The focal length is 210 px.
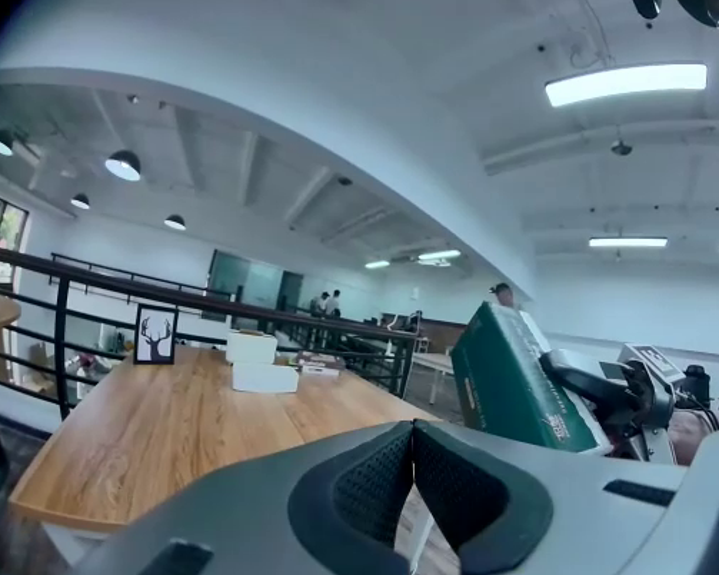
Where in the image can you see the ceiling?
(369,76)

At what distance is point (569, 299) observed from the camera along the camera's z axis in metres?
3.189

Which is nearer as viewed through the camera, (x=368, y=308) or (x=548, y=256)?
(x=548, y=256)

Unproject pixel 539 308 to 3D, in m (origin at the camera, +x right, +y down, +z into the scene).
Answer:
(3.863, 0.374, 3.684)

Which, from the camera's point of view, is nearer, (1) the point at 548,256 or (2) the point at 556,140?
(2) the point at 556,140

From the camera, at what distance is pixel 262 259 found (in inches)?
251.65

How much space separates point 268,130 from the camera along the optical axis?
1.390 m

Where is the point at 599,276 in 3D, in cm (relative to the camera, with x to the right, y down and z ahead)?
(472.9, -37.9, 275.2)

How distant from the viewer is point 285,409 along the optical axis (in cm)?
59.1

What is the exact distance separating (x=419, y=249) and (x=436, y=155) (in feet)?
11.851

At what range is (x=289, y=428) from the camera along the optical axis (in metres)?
0.494

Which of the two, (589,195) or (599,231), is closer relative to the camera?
(589,195)

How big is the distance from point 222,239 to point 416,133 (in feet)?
19.244

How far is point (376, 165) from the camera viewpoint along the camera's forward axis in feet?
5.706

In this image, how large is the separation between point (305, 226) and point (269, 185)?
173.2 centimetres

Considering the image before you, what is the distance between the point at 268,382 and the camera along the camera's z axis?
0.693 meters

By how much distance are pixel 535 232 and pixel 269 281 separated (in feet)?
22.982

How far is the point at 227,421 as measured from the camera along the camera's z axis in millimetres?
460
